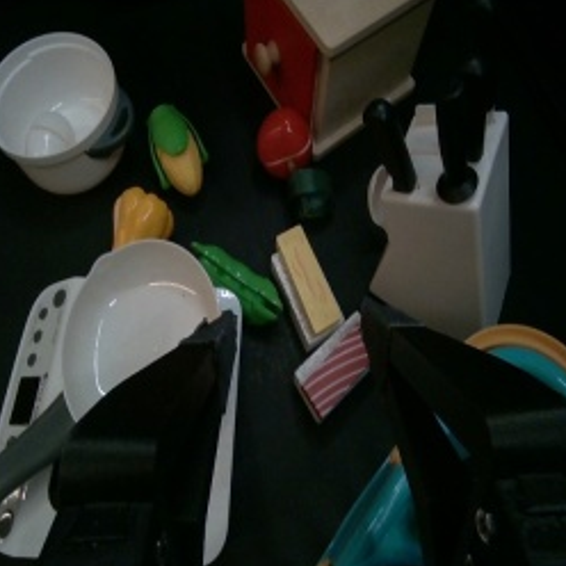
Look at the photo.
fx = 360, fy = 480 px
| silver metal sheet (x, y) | Not in frame |
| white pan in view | Yes |
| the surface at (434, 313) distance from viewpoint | 29.6 centimeters |
